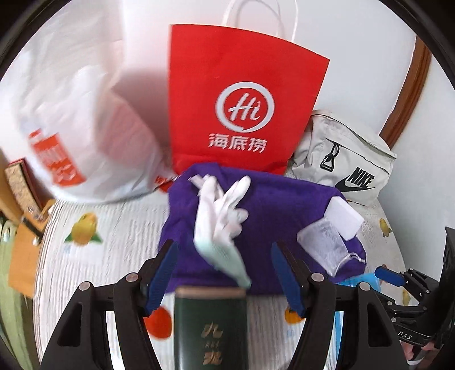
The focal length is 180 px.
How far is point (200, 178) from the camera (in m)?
0.30
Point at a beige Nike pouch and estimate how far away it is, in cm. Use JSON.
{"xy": [347, 159], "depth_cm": 31.2}
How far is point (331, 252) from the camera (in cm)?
26.9
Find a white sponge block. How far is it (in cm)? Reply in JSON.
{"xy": [345, 219], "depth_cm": 27.7}
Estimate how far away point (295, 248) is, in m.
0.28
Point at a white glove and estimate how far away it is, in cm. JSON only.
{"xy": [222, 211], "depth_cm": 25.7}
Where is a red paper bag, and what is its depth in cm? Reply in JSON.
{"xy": [242, 100], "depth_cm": 22.0}
